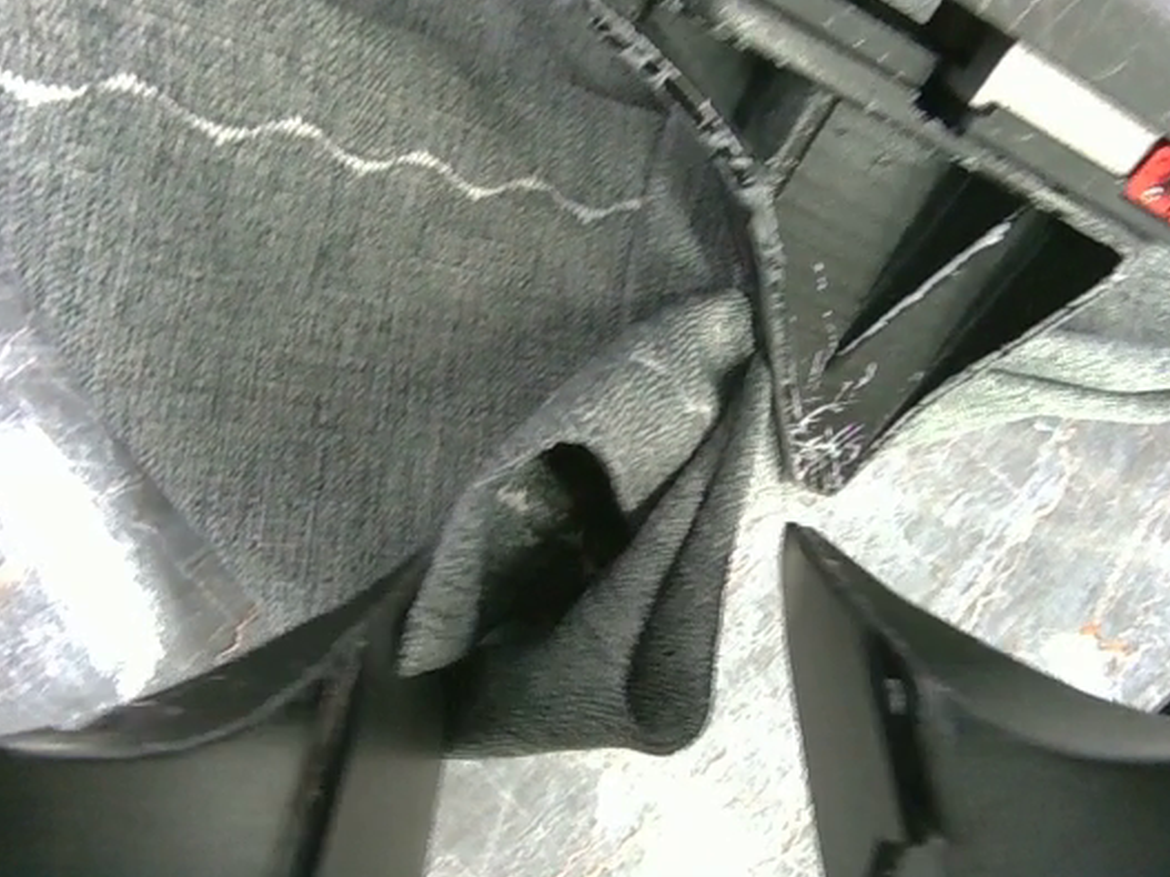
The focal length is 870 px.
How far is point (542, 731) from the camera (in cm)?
13.3
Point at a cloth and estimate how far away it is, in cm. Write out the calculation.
Location: (382, 263)
Edge pixels: (47, 329), (751, 329)
Size in pixels = 751 - 47 = 704 px
True size ≈ 12.0 cm
Depth = focal length * true size / size in pixels = 870 * 12.0 / 704 = 14.8 cm
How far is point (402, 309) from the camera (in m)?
0.16
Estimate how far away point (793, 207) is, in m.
0.14
